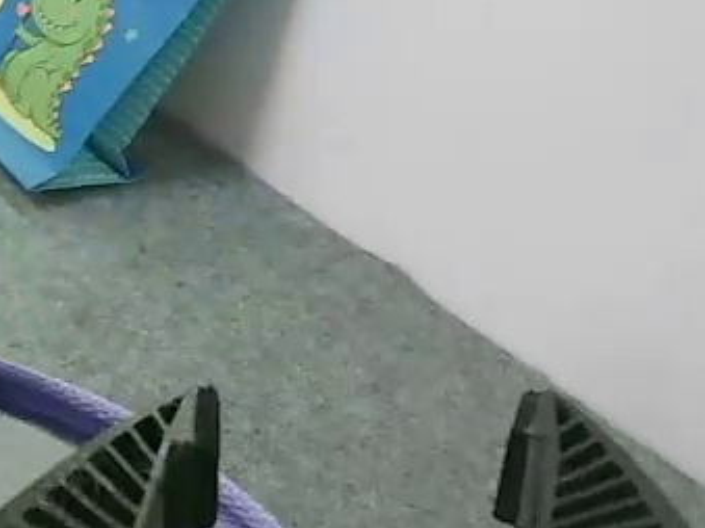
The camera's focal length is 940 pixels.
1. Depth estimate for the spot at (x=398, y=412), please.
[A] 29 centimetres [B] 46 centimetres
B
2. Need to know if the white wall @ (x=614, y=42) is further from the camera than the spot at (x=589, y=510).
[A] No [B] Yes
B
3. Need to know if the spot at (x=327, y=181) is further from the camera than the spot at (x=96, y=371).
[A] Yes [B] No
A
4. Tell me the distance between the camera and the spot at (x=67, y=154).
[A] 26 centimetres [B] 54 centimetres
B
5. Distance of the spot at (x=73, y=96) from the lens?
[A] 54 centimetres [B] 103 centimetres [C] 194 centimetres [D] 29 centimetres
A
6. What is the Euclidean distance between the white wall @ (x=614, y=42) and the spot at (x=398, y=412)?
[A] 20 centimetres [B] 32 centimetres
A
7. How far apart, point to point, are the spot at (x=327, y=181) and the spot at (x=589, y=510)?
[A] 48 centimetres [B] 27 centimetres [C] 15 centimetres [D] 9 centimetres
A
